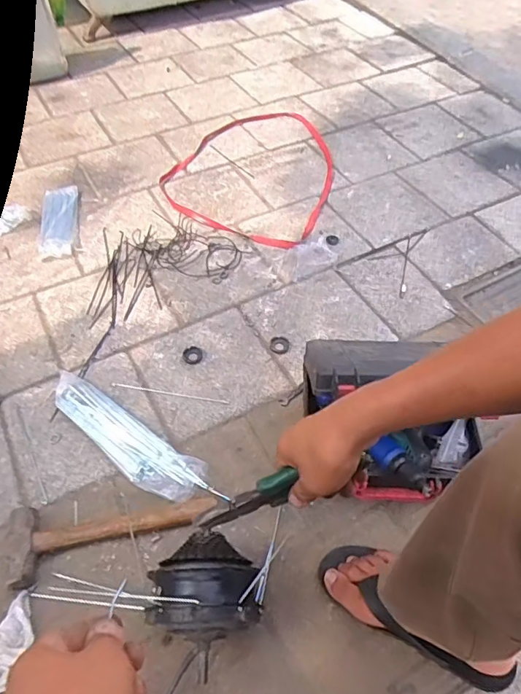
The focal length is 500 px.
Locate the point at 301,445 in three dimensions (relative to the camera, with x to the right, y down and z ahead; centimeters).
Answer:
(4.0, 9.6, 48.3)

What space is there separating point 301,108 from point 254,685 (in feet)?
4.665

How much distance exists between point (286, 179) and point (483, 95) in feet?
2.422

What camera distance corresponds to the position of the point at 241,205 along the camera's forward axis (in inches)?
48.82

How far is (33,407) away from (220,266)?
477 mm

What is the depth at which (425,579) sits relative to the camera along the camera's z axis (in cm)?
52.3

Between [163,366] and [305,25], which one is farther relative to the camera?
[305,25]

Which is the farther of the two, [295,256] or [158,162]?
[158,162]

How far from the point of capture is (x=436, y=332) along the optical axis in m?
1.030

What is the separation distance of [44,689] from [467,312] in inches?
40.35

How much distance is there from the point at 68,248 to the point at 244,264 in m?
0.396

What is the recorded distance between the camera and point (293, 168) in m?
1.335

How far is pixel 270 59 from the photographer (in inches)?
65.20

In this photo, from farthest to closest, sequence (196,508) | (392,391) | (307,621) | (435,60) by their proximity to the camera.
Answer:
(435,60) → (196,508) → (307,621) → (392,391)

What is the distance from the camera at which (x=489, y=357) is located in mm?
364

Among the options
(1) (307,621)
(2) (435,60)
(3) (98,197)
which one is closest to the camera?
(1) (307,621)

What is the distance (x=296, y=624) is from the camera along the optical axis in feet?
2.285

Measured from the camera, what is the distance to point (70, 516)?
77.9 centimetres

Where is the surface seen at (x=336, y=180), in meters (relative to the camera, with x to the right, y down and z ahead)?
(0.200, -0.437, 1.311)

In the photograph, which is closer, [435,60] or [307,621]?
[307,621]

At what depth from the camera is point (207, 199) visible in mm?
1245

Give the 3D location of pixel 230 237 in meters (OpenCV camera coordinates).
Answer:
(-0.071, -0.258, 1.174)

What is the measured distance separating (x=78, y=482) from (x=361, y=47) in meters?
1.623
